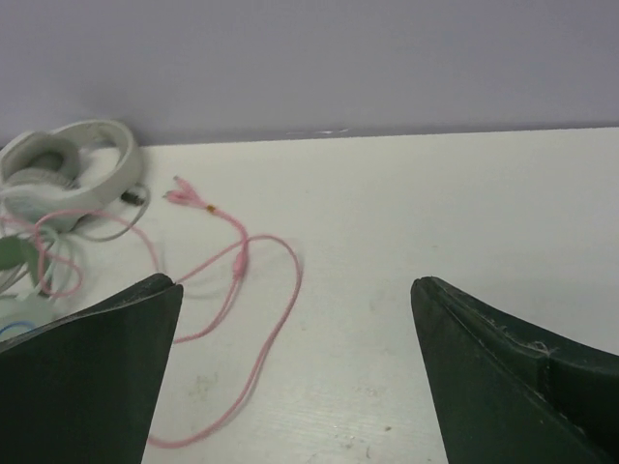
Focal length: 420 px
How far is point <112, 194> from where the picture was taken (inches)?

23.8 inches

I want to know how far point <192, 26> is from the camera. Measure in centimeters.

48.0 centimeters

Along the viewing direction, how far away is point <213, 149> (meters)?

0.642 meters

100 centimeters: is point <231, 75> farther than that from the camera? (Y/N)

N

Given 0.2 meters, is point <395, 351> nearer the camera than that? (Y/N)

N

